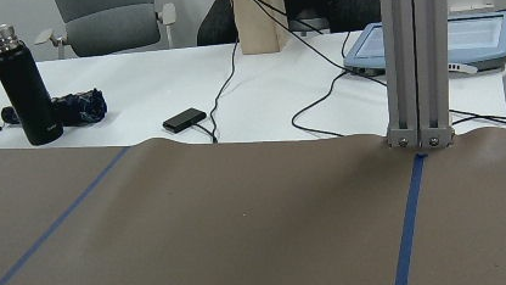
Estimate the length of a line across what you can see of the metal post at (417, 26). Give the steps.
Actual span: about 6.1 cm
Opposite edges: (382, 28), (447, 25)
Apparent span = sqrt((447 - 382)^2 + (28 - 25)^2) = 65 px
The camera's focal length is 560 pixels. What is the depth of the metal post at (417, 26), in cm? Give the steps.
Depth = focal length * actual span / apparent span = 560 * 6.1 / 65 = 52.6 cm
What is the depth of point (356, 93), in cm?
103.5
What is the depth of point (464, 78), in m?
0.987
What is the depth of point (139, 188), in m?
0.686
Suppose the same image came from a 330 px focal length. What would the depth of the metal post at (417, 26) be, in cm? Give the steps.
Depth = focal length * actual span / apparent span = 330 * 6.1 / 65 = 31.0 cm
